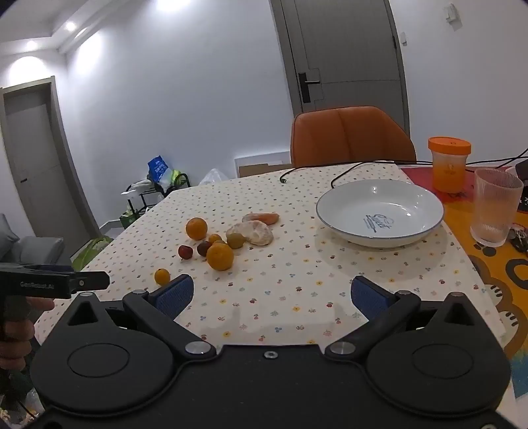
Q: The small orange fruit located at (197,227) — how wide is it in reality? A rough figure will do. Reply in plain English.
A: I'd estimate 4 cm.
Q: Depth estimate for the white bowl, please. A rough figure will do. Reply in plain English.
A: About 40 cm from the camera.
